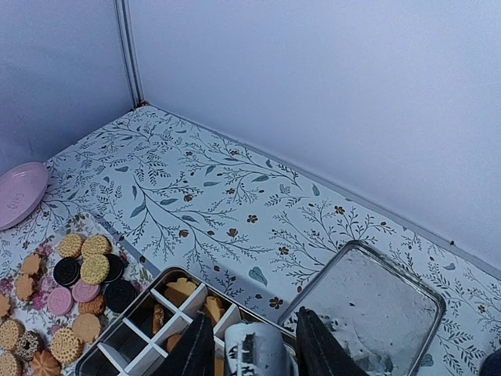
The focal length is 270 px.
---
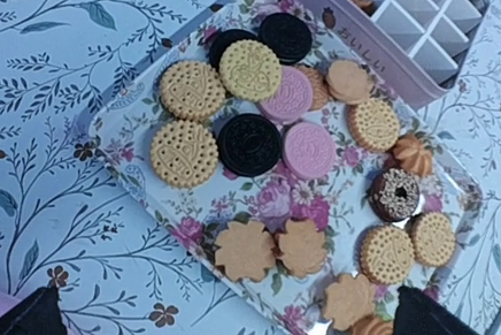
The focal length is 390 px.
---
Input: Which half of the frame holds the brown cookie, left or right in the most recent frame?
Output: Right.
